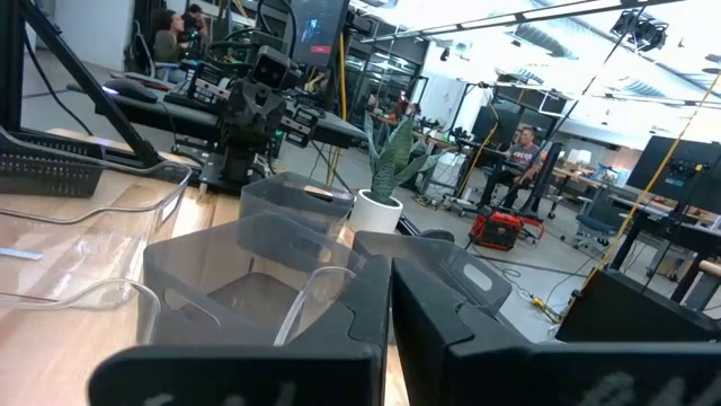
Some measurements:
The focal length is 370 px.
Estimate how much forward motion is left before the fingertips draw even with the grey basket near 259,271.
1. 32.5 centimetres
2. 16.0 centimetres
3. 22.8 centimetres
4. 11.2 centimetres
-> 1.
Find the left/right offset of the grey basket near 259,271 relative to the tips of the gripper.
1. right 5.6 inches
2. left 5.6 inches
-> 2.
